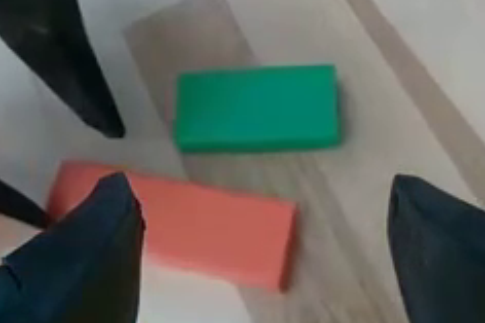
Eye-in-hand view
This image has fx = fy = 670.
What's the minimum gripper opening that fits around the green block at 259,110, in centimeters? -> 3.2cm
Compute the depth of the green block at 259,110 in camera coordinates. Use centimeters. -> 24.7cm
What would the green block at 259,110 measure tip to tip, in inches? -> 2.3in
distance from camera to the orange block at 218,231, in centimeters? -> 23.1cm
